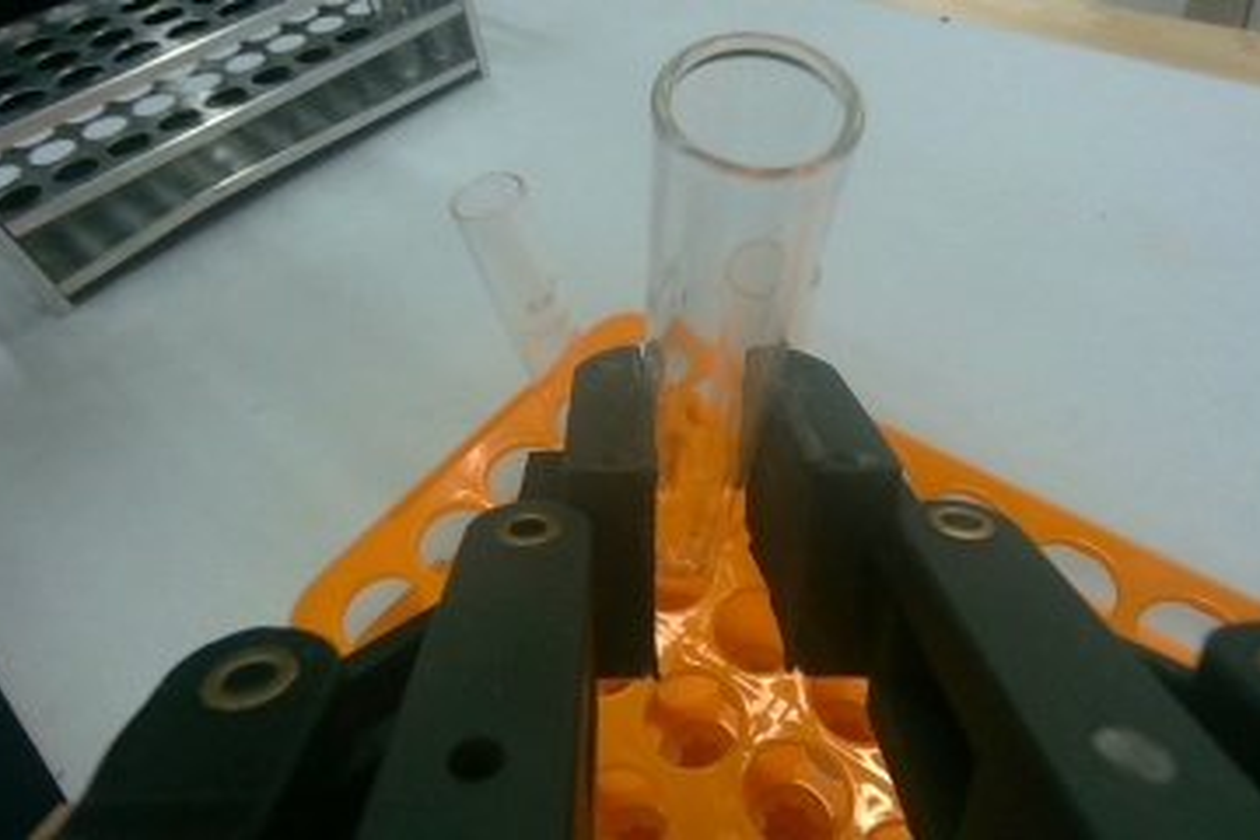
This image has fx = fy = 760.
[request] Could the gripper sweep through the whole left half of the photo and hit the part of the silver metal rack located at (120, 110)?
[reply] yes
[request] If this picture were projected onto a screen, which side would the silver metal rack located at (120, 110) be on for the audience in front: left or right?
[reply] left
